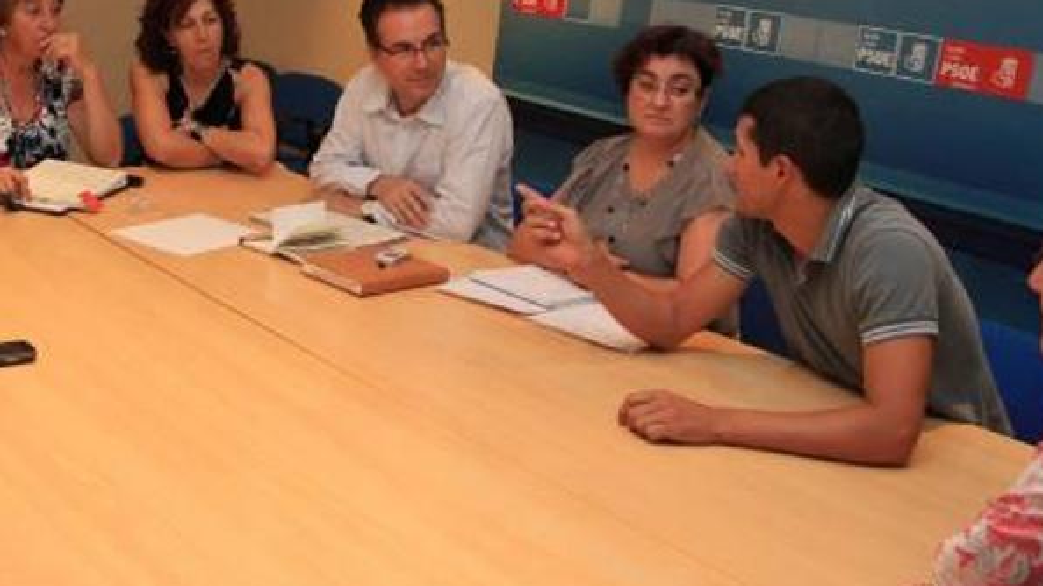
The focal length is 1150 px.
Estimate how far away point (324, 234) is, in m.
2.654
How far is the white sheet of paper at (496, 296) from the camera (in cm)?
242.6
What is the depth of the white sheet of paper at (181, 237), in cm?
269.7
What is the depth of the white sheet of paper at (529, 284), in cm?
250.0
